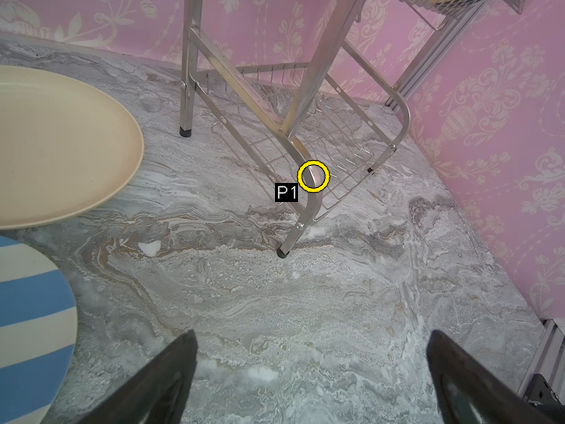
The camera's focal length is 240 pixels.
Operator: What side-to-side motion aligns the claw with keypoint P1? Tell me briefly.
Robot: Best guess: 0.4 centimetres to the right.
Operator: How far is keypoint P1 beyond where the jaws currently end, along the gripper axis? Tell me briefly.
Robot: Something like 16.3 centimetres.
